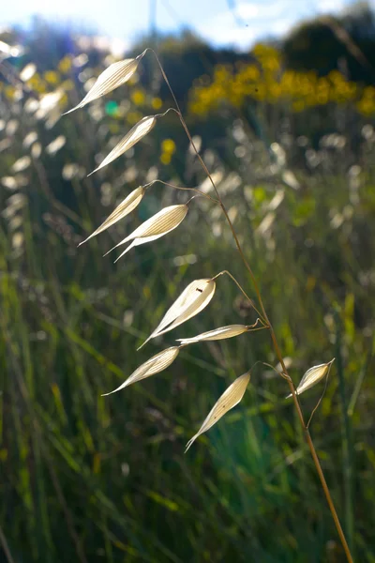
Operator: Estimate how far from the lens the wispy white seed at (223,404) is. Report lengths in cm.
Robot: 24.8 cm
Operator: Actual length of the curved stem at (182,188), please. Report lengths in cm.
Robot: 1.7 cm
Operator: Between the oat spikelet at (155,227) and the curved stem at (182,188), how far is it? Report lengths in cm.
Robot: 1.4 cm
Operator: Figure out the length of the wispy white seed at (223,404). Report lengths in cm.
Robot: 2.4 cm
